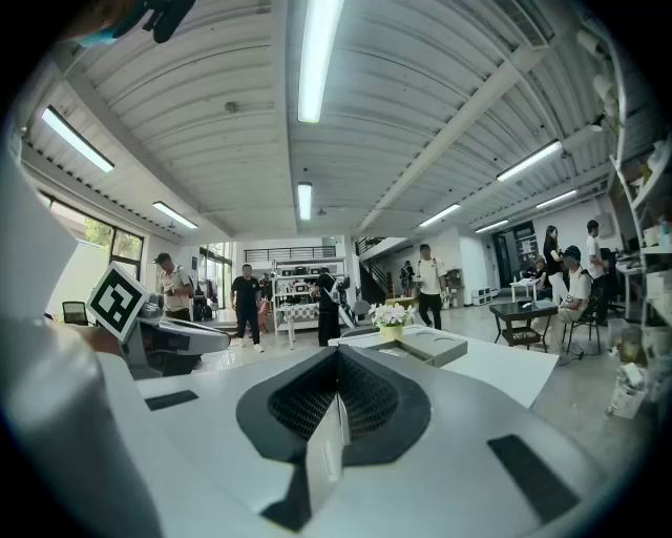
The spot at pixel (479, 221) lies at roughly 4.07 meters from the camera.
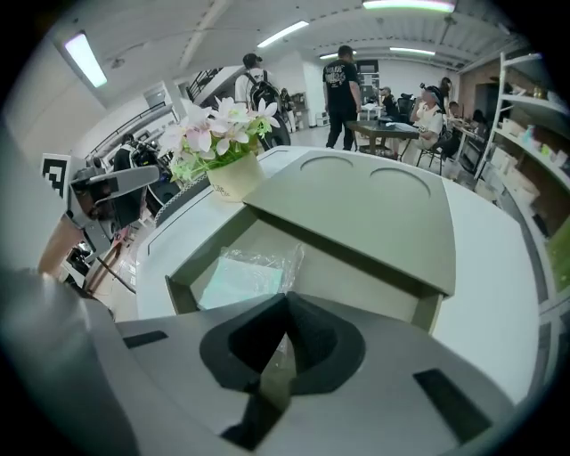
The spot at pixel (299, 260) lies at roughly 0.14 meters from the camera.
